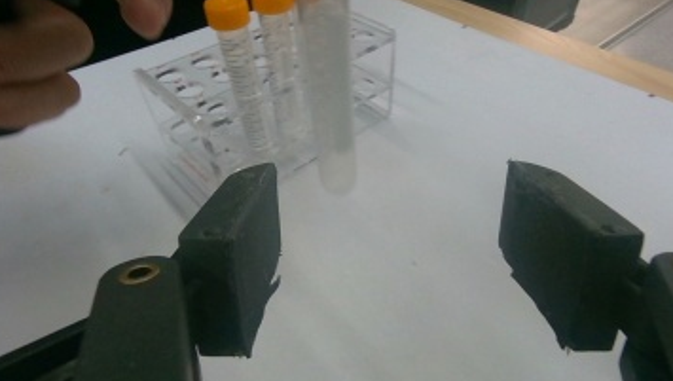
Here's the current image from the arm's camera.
nearer the camera, point (x=408, y=336) or point (x=156, y=380): point (x=156, y=380)
foreground pick, point (x=200, y=342) vs point (x=490, y=76): point (x=200, y=342)
point (x=471, y=93) z-depth (inches): 14.0
range to point (x=279, y=275) (inches): 9.2
point (x=72, y=275) camera range (inches): 9.5
